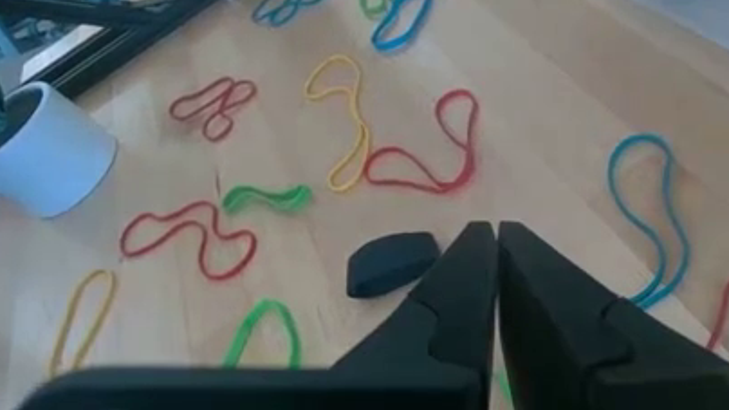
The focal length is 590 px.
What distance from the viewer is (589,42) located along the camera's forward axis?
0.349 metres

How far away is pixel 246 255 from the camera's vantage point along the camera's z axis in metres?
0.394

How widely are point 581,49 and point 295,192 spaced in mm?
209

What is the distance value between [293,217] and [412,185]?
0.280ft

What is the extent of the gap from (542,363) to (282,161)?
365 millimetres

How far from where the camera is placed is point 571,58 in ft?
1.143

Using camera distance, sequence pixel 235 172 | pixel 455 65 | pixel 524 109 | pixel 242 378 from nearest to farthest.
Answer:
1. pixel 242 378
2. pixel 524 109
3. pixel 455 65
4. pixel 235 172

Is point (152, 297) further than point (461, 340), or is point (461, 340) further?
point (152, 297)

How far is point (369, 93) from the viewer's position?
0.428m

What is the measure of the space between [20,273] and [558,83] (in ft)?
1.477

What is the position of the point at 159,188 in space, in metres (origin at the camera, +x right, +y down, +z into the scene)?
(-0.161, -0.014, 0.491)

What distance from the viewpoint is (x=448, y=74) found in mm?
397

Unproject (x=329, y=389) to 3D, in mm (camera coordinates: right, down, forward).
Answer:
(-2, 11, 36)

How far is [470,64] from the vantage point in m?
0.392

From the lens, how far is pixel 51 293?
1.572 ft

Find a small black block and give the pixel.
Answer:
(390,264)

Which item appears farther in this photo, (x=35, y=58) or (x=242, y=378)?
(x=35, y=58)

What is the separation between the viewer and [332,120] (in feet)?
1.409
